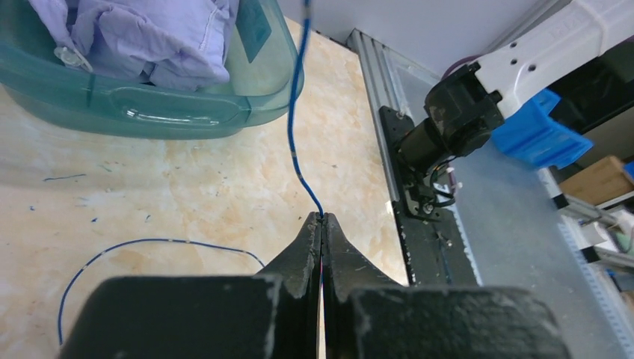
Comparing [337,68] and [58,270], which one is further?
[337,68]

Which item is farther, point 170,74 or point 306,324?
point 170,74

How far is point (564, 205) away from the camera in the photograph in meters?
0.71

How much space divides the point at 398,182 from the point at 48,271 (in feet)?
1.22

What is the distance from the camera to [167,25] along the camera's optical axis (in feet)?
0.87

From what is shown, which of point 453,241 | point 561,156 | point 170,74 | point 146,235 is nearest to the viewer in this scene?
point 146,235

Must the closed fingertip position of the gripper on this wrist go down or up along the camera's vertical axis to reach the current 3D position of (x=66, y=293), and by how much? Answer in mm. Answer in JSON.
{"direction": "down", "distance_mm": 52}

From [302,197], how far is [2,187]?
0.763 ft

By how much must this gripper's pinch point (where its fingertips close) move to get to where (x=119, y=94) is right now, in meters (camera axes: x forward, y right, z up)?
(0.046, -0.124, 0.071)

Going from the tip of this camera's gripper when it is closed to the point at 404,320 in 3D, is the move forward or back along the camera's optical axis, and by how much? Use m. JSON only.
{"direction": "back", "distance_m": 0.118}

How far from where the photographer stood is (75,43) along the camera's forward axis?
0.26 m

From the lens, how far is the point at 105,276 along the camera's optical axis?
0.704 ft

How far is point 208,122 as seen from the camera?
237 mm

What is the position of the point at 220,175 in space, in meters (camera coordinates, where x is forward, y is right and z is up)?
(0.304, -0.096, 0.004)

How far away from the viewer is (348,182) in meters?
0.40

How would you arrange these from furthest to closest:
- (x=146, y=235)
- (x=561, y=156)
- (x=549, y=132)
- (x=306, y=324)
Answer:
1. (x=561, y=156)
2. (x=549, y=132)
3. (x=146, y=235)
4. (x=306, y=324)

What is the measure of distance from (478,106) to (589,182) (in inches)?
141.19

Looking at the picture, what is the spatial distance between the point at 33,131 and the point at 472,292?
310 millimetres

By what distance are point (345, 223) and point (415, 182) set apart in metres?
0.15

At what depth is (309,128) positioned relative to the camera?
1.345 ft

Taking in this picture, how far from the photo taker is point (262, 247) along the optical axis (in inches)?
11.37

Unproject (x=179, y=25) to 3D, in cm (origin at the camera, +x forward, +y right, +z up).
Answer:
(27.4, -12.2, 13.1)

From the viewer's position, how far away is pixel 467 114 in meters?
0.37

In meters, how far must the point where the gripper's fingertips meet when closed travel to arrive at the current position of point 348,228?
0.21

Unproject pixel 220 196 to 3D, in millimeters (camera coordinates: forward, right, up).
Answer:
(293, -93, -15)

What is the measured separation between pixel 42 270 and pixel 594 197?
12.717 feet

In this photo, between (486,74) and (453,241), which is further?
(453,241)
